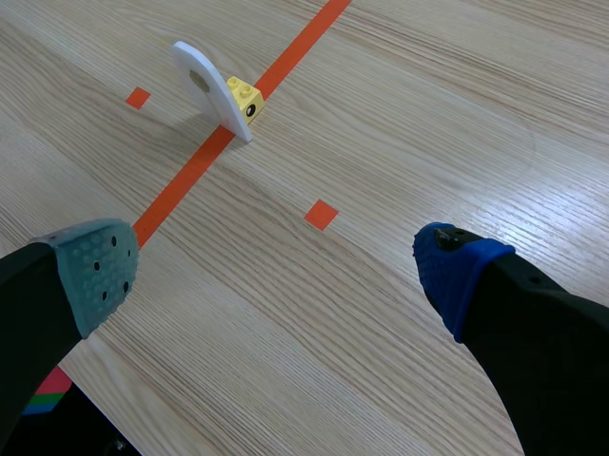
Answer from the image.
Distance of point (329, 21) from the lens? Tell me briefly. Relative to the camera, point (329, 21) sits at a depth of 0.355 m.
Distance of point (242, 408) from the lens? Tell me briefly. Relative to the camera, point (242, 408) sits at a depth of 0.253 m.
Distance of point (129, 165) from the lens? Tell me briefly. Relative to the camera, point (129, 165) sits at a depth of 0.329 m.
